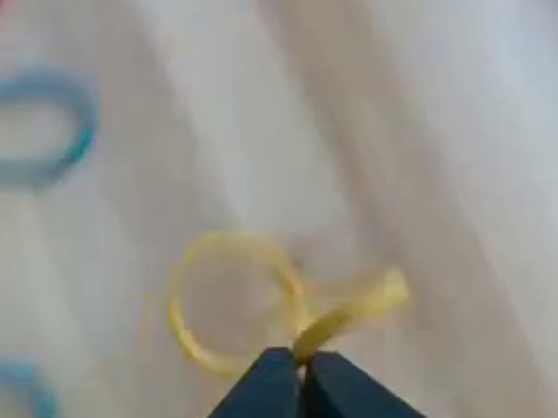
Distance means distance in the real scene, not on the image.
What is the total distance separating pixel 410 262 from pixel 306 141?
4.2 cm

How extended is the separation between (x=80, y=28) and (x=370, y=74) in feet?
0.251

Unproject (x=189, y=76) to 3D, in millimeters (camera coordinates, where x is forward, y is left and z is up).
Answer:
(179, 23, 34)

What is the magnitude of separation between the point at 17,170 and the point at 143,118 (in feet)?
0.111

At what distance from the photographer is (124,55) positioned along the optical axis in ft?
0.581

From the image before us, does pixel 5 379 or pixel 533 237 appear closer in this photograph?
pixel 5 379

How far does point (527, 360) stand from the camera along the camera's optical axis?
0.586ft

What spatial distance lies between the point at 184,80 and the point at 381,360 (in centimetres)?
8.8

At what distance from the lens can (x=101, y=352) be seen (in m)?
0.162

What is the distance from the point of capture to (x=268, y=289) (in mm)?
172

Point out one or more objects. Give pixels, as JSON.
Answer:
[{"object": "yellow band", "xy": [235, 304]}]

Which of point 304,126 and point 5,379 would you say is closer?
point 5,379

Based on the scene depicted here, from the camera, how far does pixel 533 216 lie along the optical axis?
7.35 inches

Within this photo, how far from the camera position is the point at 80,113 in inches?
6.79

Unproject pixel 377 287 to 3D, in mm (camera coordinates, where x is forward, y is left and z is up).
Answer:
(176, -25, -20)

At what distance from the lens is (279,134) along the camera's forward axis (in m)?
0.180

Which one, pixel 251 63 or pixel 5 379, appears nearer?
pixel 5 379

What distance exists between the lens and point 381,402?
8.4 cm
